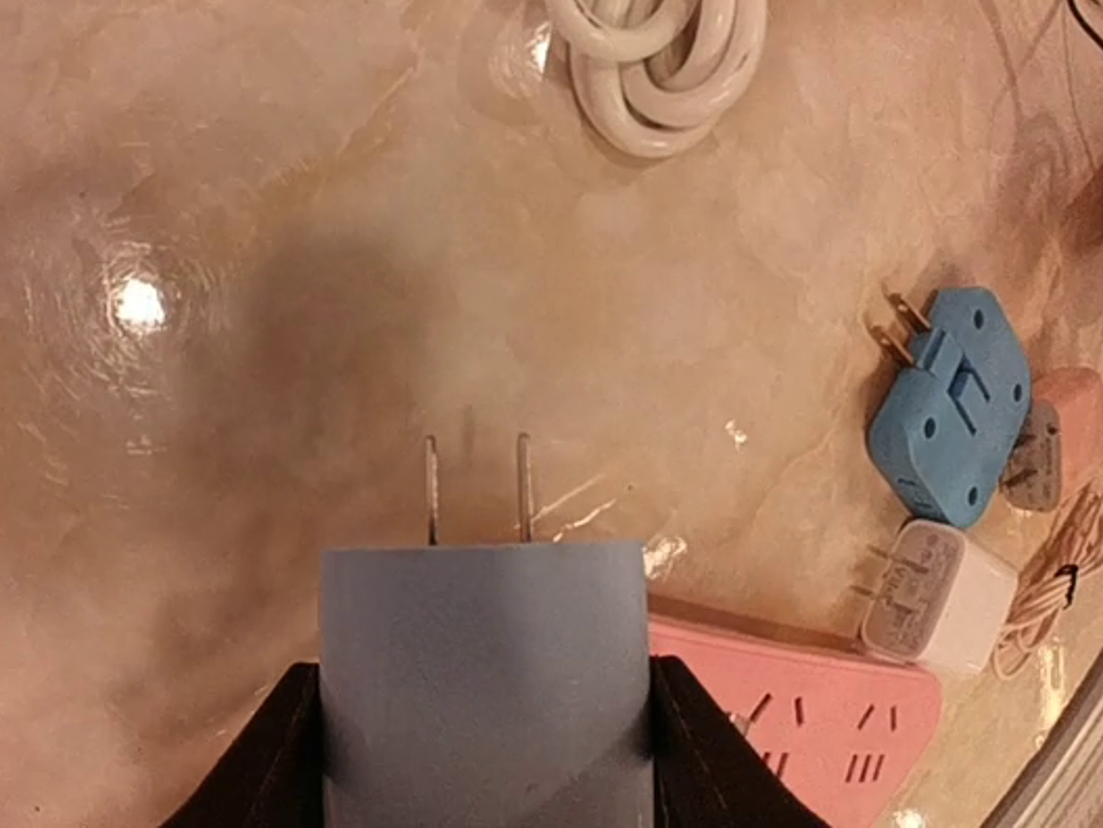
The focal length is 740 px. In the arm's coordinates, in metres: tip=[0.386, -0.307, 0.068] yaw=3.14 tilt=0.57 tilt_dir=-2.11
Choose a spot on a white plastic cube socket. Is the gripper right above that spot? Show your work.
White plastic cube socket: at (939, 613)
Where the gripper would land: (483, 693)
Offset right in the image: about 0.145 m
Offset up in the image: about -0.031 m, after correcting for the viewing angle (in raw pixels, the point is above the landing spot)
Image right, in the arm's axes = (cos(yaw), sin(yaw)) = (cos(3.14), sin(3.14)) = (-1.000, 0.002)
Image up, in the arm's axes = (-sin(yaw), cos(yaw)) = (-0.002, -1.000)
Move = offset right * image right + offset up * image up = 0.145 * (-1.000, 0.002) + (-0.031) * (-0.002, -1.000) = (-0.145, 0.031) m
Goal = tip + move = (0.386, -0.307) + (-0.145, 0.031) = (0.241, -0.276) m
Length of the move = sqrt((-0.145)^2 + 0.031^2) = 0.148 m
Lined up (within 0.02 m)? 0.148 >= 0.02, so no
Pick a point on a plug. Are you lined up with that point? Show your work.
Plug: at (943, 431)
Where the gripper would land: (483, 693)
Offset right in the image: about 0.151 m
Offset up in the image: about 0.021 m
Image right, in the arm's axes = (cos(yaw), sin(yaw)) = (cos(3.14), sin(3.14)) = (-1.000, 0.002)
Image up, in the arm's axes = (-sin(yaw), cos(yaw)) = (-0.002, -1.000)
Move = offset right * image right + offset up * image up = 0.151 * (-1.000, 0.002) + 0.021 * (-0.002, -1.000) = (-0.151, -0.021) m
Goal = tip + move = (0.386, -0.307) + (-0.151, -0.021) = (0.235, -0.328) m
Length of the move = sqrt((-0.151)^2 + (-0.021)^2) = 0.152 m
Lined up (within 0.02 m)? 0.152 >= 0.02, so no
